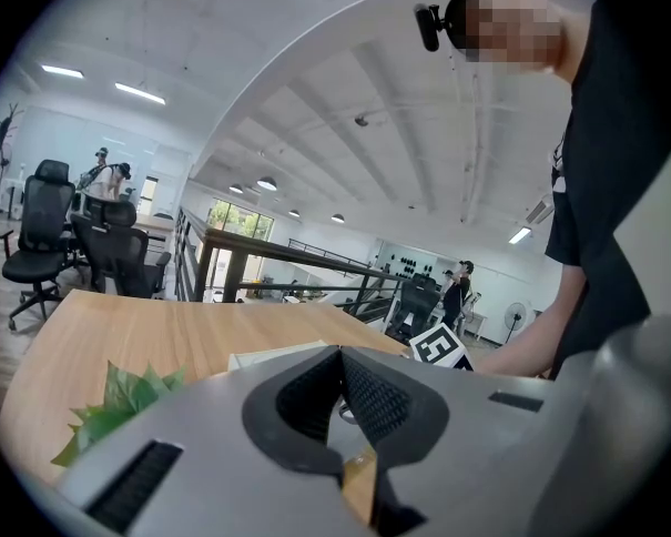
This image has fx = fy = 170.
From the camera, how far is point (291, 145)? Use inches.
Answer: About 152 in from the camera.
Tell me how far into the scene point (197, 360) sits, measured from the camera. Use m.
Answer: Somewhere near 0.30 m.
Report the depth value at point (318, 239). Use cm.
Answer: The depth is 696 cm.
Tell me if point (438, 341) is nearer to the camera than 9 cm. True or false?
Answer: False
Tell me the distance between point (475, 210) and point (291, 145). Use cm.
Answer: roughly 552 cm
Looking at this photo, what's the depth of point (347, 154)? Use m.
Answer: Estimated at 4.10 m.
